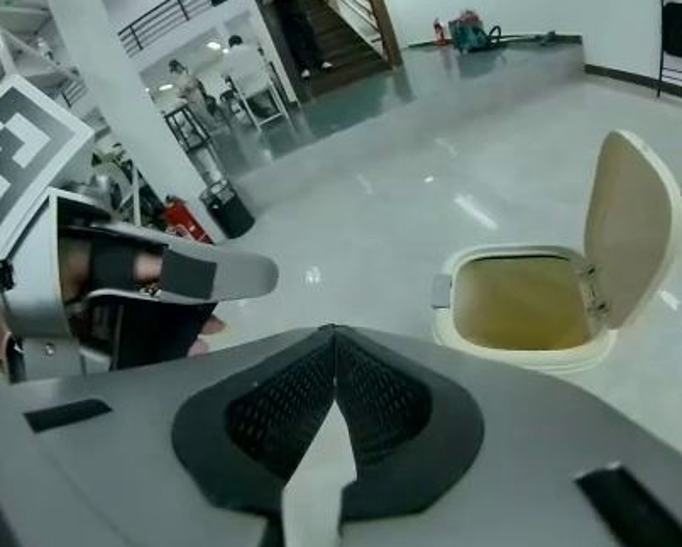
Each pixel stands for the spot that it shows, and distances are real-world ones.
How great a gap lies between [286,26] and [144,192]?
2.652 m

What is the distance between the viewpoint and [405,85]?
1.735 metres

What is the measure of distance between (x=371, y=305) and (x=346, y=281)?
6.33 inches

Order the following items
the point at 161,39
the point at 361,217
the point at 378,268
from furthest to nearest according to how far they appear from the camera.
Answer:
1. the point at 161,39
2. the point at 361,217
3. the point at 378,268

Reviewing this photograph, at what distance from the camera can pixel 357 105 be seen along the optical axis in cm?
171.9

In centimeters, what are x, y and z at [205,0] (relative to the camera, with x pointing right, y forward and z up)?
(-339.6, 344.7, 626.9)

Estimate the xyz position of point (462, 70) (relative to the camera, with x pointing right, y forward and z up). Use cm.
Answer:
(105.0, 156.4, 162.8)

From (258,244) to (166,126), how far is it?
0.924 metres

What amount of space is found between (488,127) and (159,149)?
209.5 cm

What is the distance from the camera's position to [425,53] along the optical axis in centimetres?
265.6

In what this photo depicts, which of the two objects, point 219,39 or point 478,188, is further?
point 219,39

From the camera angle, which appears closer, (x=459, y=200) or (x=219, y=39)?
(x=459, y=200)

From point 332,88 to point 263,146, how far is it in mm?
1617

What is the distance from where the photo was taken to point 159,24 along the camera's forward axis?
11.562 ft

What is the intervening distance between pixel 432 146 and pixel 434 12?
339.2 cm

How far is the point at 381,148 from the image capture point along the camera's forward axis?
5.060 feet

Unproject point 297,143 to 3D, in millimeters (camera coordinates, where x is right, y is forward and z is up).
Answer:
(-308, 1575, 880)

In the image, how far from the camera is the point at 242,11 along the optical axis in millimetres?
3721

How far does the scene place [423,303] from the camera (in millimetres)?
829

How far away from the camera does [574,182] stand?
0.841 metres

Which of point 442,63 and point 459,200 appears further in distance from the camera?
point 442,63

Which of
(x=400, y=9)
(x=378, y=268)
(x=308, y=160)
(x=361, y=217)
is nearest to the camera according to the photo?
(x=378, y=268)

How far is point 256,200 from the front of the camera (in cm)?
161.7
